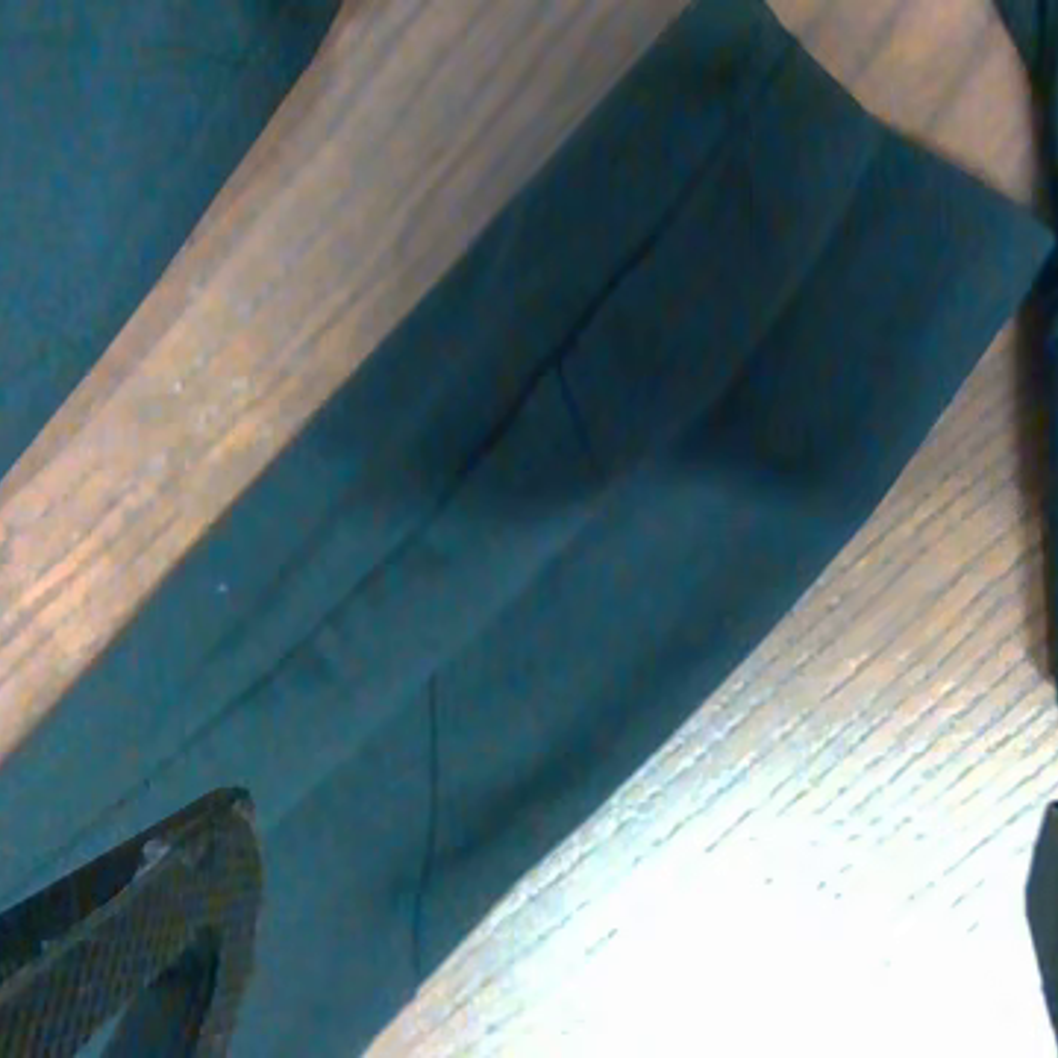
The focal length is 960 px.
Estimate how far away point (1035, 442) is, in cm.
17.4
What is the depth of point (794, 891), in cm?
18.3
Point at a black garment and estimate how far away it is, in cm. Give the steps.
Location: (533, 530)
Endpoints: (257, 485), (600, 802)
Span in pixels = √((600 - 257)² + (802 - 485)²) = 467 px
Physical span ≈ 9.7 cm
Depth = focal length × physical span / span in pixels = 960 × 9.7 / 467 = 19.9 cm
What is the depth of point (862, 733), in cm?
18.0
